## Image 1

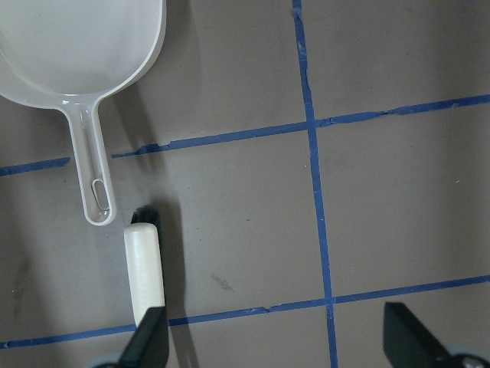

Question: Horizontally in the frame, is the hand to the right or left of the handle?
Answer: right

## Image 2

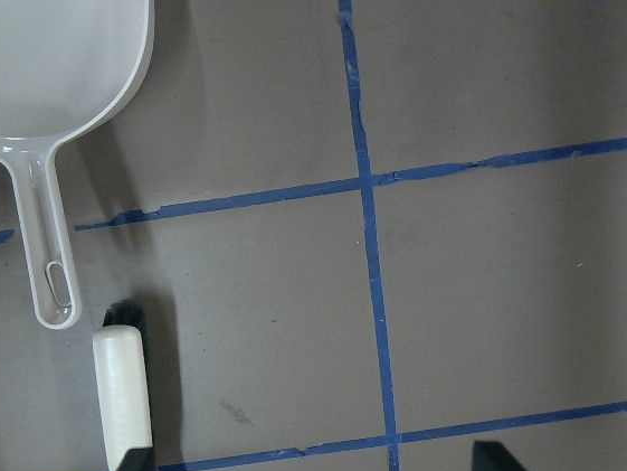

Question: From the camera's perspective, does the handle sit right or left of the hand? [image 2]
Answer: left

